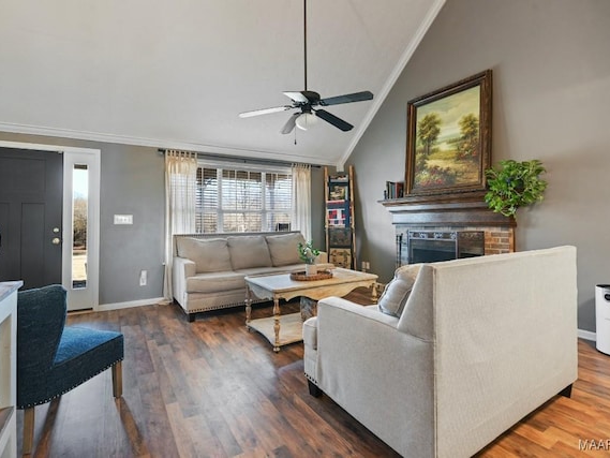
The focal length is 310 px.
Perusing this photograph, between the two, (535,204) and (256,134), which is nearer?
(535,204)

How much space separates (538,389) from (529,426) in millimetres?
212

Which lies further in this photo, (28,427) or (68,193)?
(68,193)

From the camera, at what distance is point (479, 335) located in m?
1.39

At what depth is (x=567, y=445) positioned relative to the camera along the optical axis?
1580 millimetres

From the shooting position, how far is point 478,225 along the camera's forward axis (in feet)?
12.4

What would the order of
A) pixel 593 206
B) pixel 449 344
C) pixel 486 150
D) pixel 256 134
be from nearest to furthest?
pixel 449 344 < pixel 593 206 < pixel 486 150 < pixel 256 134

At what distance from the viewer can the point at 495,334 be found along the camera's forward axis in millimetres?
1453

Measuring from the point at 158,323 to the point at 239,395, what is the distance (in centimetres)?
196

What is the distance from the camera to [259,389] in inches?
85.1

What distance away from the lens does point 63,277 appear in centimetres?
396

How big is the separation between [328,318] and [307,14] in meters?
3.44

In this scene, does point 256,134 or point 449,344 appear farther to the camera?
point 256,134

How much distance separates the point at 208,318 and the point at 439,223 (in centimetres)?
323

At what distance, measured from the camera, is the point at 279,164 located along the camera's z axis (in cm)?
558

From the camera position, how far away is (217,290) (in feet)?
12.4

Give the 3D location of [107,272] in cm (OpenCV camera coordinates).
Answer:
(-266, 59, 418)

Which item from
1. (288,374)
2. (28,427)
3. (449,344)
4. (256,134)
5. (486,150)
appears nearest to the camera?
(449,344)

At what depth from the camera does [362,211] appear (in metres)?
5.73

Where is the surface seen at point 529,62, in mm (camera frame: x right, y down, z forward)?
(2424, -1800, 3367)

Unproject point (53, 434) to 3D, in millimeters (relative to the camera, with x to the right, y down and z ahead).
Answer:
(-1376, 1123, 1691)

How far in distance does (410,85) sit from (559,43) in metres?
1.86

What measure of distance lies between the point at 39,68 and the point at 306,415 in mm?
4189
